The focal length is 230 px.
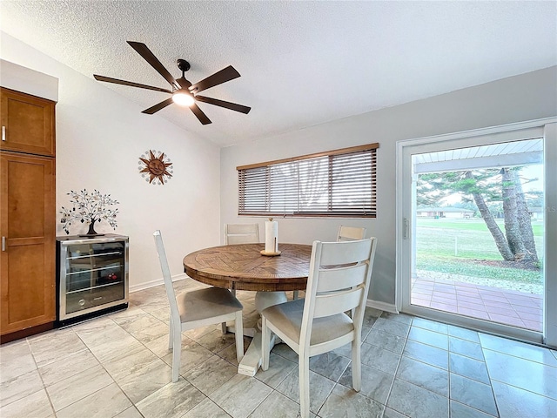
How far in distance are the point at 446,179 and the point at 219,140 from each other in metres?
3.48

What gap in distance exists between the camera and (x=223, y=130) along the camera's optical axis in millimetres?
3777

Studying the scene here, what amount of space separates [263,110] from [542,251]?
3225 mm

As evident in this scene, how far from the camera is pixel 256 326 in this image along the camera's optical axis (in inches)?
86.0

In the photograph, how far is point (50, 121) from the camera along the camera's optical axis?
2.19 m

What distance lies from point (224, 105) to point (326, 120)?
4.93 ft

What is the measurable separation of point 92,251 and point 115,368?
1.37 metres

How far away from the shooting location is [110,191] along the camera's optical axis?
3.10 m

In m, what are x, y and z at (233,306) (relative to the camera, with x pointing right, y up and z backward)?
(-0.34, -0.74, -1.73)

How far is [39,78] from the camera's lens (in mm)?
2094

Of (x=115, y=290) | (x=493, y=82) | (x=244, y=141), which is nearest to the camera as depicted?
(x=493, y=82)

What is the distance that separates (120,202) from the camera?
10.5ft

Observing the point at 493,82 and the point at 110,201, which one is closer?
the point at 493,82

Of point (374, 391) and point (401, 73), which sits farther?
point (401, 73)

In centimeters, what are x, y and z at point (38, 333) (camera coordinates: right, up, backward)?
(-227, -117, -216)

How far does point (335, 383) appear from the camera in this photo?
1.53 m

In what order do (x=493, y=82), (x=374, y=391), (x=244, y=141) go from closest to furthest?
(x=374, y=391), (x=493, y=82), (x=244, y=141)

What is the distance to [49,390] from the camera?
1.47m

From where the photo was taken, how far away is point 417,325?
2332mm

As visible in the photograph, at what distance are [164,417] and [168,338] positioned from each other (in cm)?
87

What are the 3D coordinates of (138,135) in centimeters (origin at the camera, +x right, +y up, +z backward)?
(-205, 108, -335)

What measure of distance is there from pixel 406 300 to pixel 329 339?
1.74 meters

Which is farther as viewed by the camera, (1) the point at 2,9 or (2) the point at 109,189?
(2) the point at 109,189
